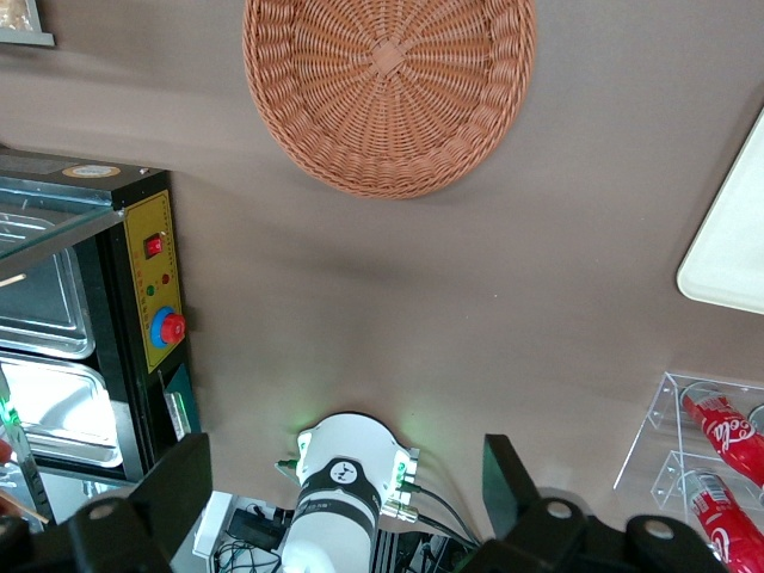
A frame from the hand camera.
### Quick one: gripper-relative move to the basket weave near (x=386, y=96), all three components?
[A] right 16 mm / down 210 mm / forward 393 mm
[B] right 16 mm / up 210 mm / forward 393 mm
[B] right 16 mm / up 210 mm / forward 393 mm

